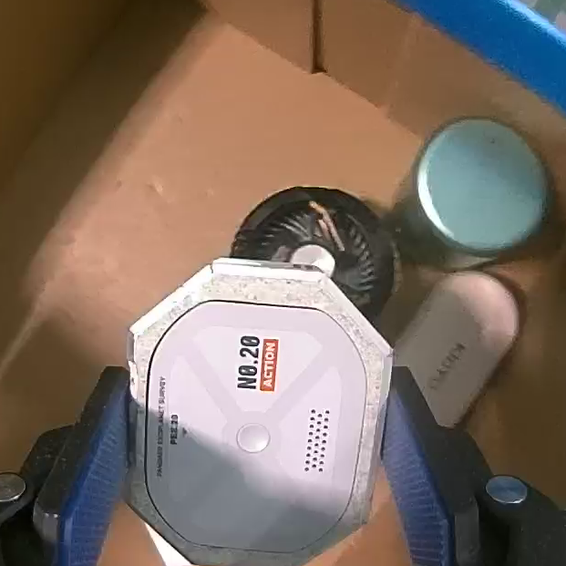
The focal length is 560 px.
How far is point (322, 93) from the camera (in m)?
0.227
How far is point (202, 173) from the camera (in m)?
0.228
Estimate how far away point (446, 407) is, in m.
0.181
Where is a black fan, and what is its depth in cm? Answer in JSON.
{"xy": [332, 231], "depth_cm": 19.1}
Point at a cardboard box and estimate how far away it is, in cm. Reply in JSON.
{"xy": [190, 38], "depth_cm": 23.5}
